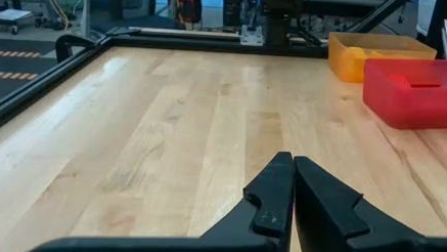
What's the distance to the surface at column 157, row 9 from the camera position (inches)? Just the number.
107.2
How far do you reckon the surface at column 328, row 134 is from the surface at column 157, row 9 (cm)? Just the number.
256.7
